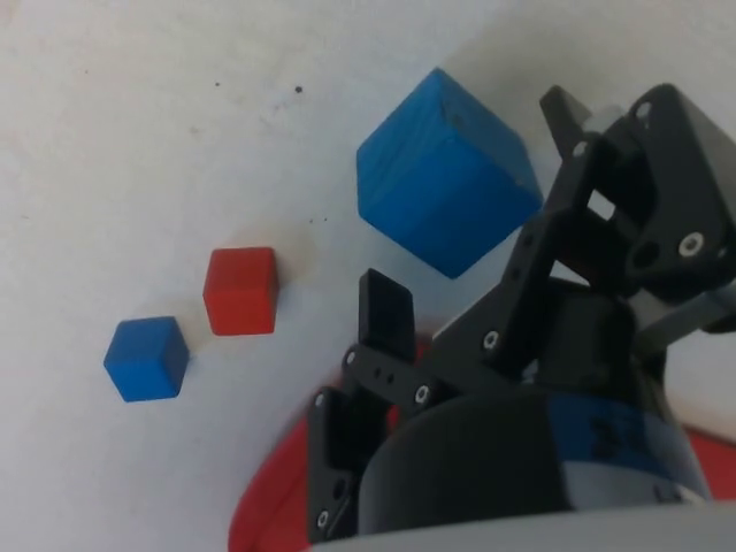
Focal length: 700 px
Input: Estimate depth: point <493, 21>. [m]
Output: ~0.258 meters
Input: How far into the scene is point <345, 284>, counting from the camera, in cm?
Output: ~34.4 centimeters
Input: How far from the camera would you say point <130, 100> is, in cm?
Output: ~27.6 centimeters
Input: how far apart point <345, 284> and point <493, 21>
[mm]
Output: ~141 millimeters
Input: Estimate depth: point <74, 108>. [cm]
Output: ~27.8 centimeters
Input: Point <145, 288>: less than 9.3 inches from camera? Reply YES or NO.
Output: NO
